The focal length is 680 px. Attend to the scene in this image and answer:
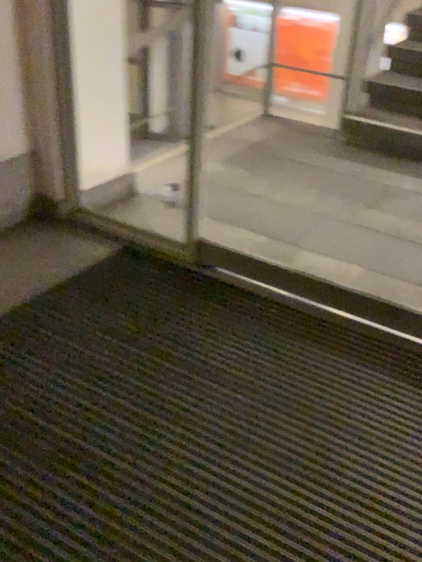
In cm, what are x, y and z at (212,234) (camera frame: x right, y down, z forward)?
(1, -20, 297)

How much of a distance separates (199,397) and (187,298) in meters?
0.55

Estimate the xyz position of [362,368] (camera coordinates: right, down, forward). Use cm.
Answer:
(50, 29, 221)

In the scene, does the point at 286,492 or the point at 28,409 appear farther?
the point at 28,409

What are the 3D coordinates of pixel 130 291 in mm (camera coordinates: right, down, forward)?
(-299, 41, 2549)

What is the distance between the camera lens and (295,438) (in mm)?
1930

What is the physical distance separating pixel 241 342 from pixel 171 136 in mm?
2304

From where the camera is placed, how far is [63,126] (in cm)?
283

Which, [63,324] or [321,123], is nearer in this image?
[63,324]

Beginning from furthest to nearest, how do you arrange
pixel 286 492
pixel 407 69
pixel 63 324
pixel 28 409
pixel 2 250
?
pixel 407 69 > pixel 2 250 > pixel 63 324 > pixel 28 409 > pixel 286 492

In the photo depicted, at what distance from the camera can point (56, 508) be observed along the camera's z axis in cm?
168

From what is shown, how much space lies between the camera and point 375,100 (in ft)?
13.8

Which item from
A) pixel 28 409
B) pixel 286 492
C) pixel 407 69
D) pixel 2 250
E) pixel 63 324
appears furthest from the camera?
pixel 407 69

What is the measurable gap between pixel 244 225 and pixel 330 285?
0.69 m

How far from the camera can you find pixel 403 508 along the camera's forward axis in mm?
1723

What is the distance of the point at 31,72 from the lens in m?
2.74

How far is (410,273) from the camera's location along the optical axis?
2.76 meters

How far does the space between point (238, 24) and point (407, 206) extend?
1721mm

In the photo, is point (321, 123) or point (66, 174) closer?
point (66, 174)

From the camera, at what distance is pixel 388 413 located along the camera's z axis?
2.03m

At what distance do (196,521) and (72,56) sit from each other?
1.89 m

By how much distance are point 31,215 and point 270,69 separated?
2064mm

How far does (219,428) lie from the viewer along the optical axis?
1.95 meters
